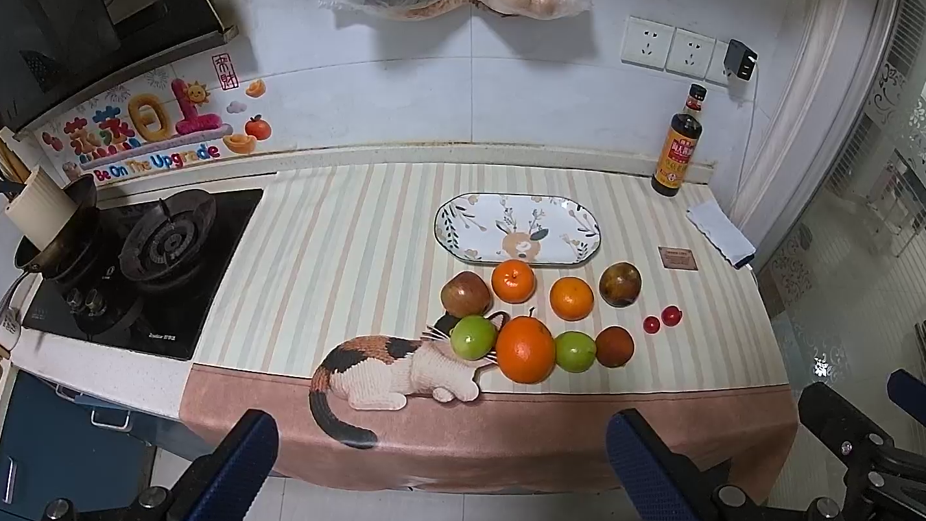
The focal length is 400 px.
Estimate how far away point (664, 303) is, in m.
0.565
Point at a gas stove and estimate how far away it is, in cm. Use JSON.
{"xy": [141, 285], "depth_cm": 62.4}
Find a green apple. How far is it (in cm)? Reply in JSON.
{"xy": [576, 350], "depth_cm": 48.9}
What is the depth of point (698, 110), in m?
0.554
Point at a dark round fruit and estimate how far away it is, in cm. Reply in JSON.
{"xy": [620, 283], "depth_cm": 53.3}
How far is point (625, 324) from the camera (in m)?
0.549
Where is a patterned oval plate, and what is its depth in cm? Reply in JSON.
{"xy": [476, 227], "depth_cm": 66.2}
